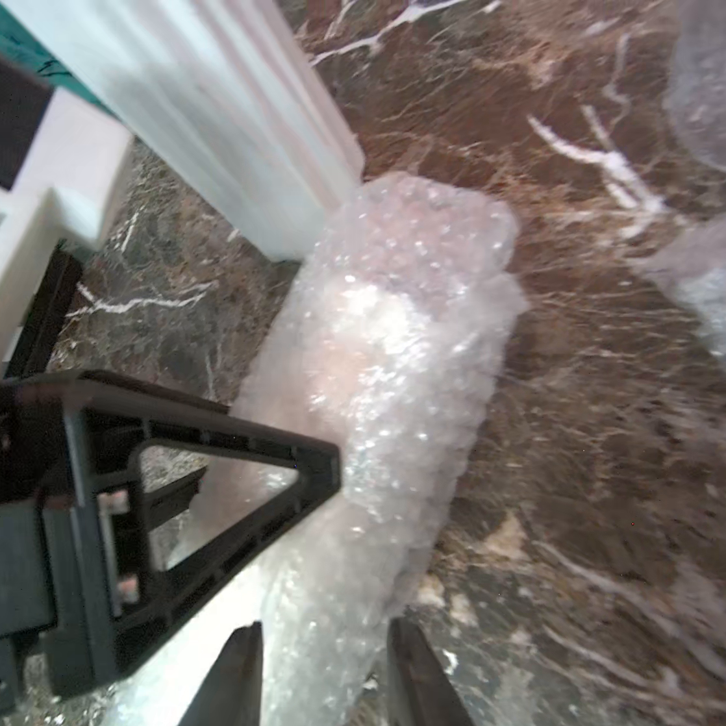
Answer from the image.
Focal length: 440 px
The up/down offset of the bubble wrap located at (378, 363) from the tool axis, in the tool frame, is 3.4 cm up.
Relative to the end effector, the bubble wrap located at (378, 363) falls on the right.
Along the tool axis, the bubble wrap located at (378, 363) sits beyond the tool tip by 6.8 cm.
